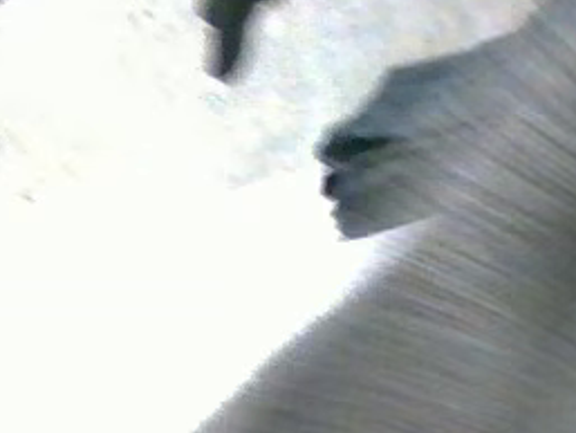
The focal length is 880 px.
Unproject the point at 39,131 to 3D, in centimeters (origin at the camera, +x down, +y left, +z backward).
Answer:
(-7.7, 22.5, -78.3)

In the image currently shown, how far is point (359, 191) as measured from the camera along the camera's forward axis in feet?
1.872

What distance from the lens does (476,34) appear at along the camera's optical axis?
141.3 cm

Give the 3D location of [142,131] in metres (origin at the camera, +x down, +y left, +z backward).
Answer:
(-0.085, 0.146, -0.875)

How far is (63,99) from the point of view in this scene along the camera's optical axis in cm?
81.0

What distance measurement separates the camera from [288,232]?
68.6cm

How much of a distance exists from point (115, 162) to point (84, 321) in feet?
0.664

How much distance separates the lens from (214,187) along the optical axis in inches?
36.93

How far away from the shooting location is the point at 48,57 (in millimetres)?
804

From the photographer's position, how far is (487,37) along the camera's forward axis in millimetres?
1439

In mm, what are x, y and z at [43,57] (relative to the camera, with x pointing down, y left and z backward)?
(-147, 226, -800)

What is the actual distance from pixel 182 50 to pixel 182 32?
0.020 metres

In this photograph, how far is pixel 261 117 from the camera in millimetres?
1010

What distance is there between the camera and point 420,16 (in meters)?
1.292
